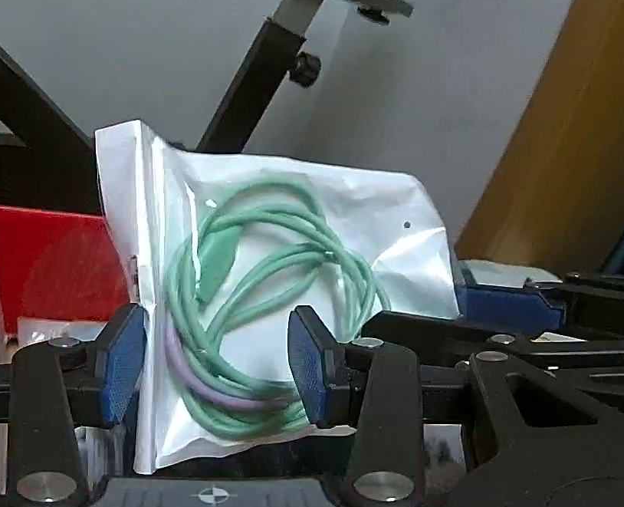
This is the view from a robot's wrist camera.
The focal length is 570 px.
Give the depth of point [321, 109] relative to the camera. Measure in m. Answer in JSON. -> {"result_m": 1.208}
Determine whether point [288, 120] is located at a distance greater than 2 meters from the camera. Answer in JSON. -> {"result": false}
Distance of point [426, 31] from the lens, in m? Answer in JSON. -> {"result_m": 0.889}
